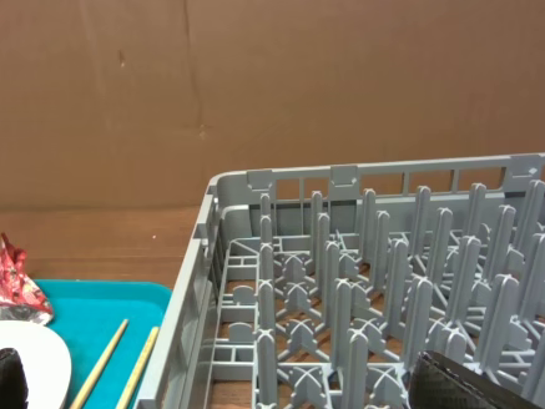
What distance lies between the grey dish rack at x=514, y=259 and the tips of the gripper? A rough figure will do. Reply in plain English. Answer: The gap is 397 mm.
